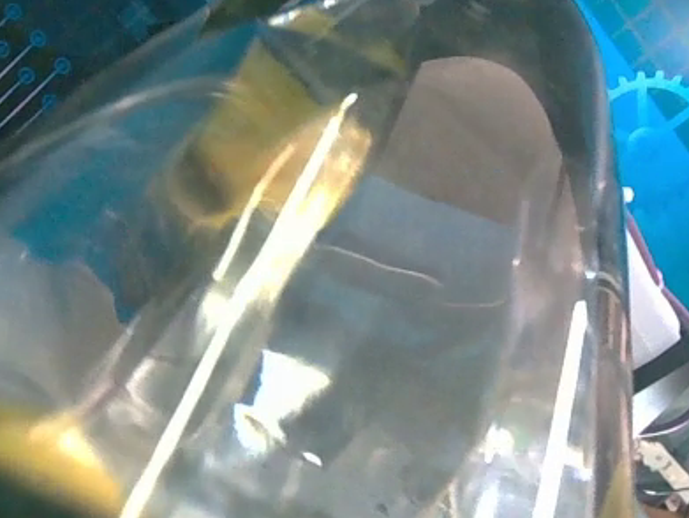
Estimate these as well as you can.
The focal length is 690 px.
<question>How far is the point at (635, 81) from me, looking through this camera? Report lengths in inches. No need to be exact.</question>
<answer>28 inches</answer>
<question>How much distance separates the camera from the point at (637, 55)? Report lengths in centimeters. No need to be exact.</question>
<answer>69 centimeters</answer>
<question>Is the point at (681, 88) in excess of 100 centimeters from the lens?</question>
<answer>No</answer>
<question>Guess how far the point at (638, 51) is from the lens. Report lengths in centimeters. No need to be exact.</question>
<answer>69 centimeters</answer>
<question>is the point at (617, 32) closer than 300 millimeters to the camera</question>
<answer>No</answer>
